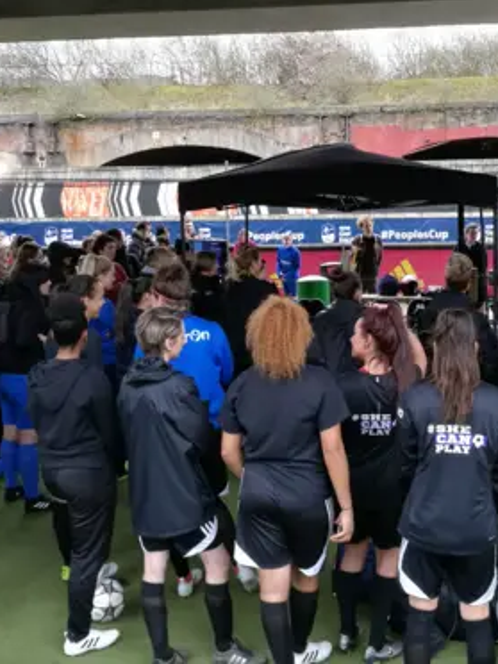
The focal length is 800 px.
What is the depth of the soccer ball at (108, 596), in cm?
455.1
